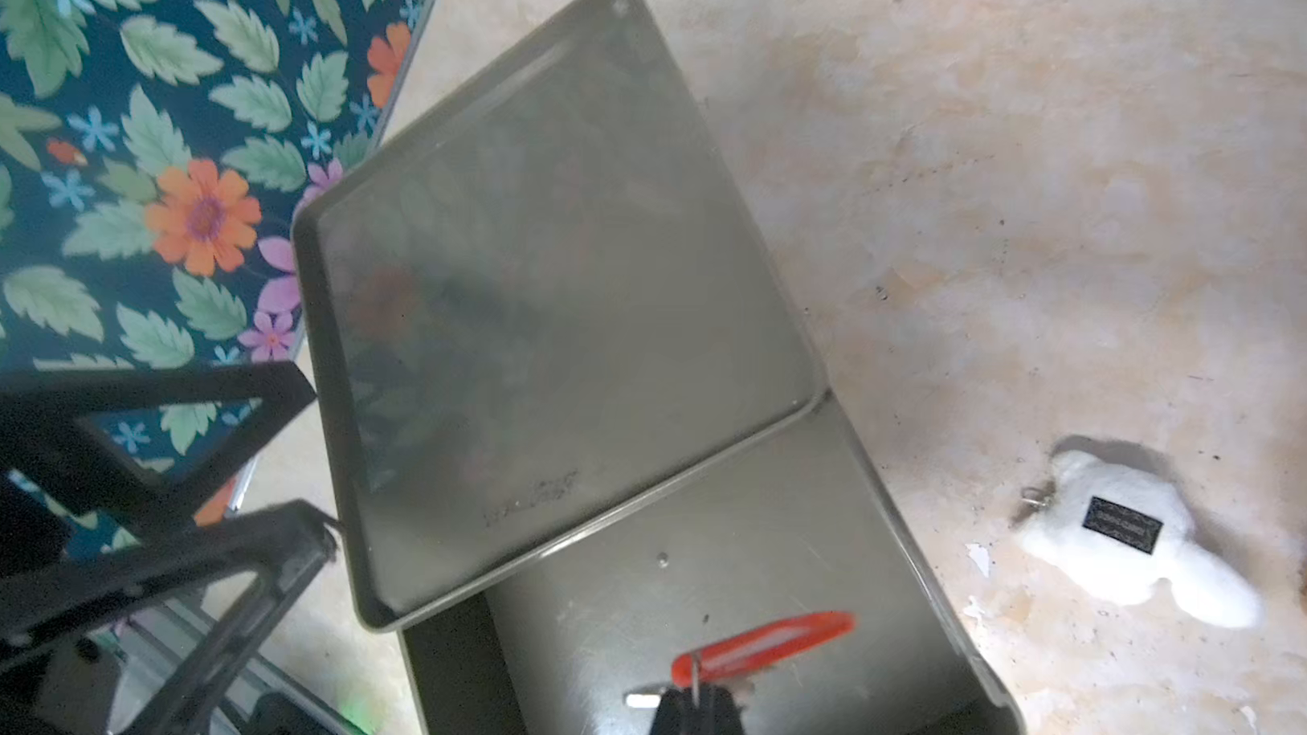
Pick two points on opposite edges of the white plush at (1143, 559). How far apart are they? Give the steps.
True size ≈ 6.4 cm
Edges: (1129, 604), (1169, 483)
Size in the image = sqrt((1169 - 1129)^2 + (604 - 483)^2) = 127 px
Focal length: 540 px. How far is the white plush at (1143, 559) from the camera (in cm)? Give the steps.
Depth = focal length * true size / size in the image = 540 * 6.4 / 127 = 27.2 cm
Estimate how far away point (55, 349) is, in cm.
47.1
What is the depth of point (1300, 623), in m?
0.285
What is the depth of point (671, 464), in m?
0.186
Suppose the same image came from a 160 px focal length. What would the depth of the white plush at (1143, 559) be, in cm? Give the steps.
Depth = focal length * true size / size in the image = 160 * 6.4 / 127 = 8.1 cm
